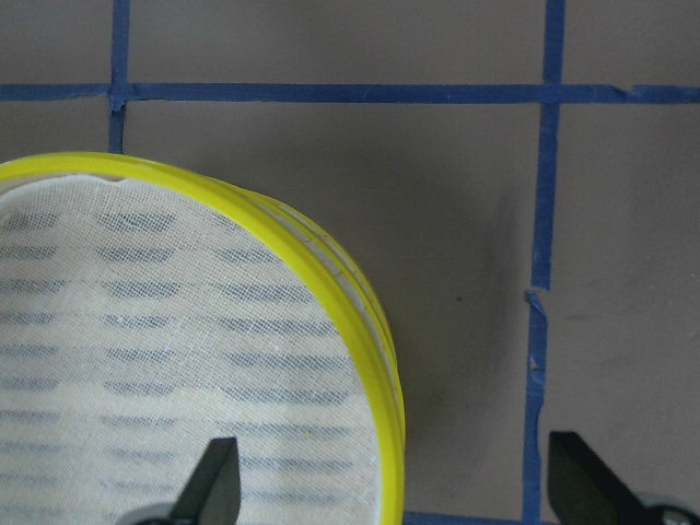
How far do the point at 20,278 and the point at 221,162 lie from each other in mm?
119

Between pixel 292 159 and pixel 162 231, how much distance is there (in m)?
0.105

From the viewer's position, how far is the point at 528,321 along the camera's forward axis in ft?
0.906

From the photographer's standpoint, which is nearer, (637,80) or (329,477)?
(329,477)

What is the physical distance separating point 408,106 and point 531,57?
0.068 m

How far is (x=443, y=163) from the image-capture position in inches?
10.86

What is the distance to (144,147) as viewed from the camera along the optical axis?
11.50 inches

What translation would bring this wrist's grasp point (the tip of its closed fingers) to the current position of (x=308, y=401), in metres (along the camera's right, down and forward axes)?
(-0.029, -0.002, 0.042)

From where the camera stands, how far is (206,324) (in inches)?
8.07

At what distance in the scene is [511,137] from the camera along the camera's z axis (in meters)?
0.271

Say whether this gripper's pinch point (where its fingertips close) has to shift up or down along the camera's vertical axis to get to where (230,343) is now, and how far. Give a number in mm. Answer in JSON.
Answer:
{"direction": "up", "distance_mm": 25}

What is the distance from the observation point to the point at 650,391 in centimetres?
27.2

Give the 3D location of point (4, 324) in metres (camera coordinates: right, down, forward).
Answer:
(-0.146, 0.026, 0.213)

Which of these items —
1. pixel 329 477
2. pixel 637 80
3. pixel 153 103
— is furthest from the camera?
pixel 153 103

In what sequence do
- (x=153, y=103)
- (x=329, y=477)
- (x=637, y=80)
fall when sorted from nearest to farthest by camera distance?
(x=329, y=477) → (x=637, y=80) → (x=153, y=103)

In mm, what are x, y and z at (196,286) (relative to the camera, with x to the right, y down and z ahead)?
(-62, 9, 203)

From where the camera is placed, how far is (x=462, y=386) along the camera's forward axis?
0.924ft

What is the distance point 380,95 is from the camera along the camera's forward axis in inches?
10.92

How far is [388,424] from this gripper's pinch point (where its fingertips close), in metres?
0.015

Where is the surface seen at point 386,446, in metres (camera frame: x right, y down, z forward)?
(0.012, 0.063, 0.175)

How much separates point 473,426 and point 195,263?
0.581ft

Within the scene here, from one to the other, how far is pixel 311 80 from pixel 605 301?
19.9cm

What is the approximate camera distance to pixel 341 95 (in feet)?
0.917

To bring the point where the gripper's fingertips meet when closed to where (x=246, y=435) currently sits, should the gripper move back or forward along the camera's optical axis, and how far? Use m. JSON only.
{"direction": "forward", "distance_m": 0.046}

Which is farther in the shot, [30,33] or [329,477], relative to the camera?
[30,33]

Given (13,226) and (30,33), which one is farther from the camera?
(30,33)

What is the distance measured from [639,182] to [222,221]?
214mm
